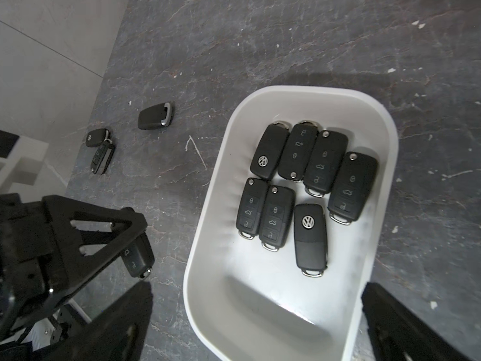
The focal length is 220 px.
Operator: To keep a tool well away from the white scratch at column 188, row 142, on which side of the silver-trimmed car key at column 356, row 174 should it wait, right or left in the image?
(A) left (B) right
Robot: (B) right
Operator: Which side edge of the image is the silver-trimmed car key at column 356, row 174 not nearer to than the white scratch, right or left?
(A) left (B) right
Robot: (A) left
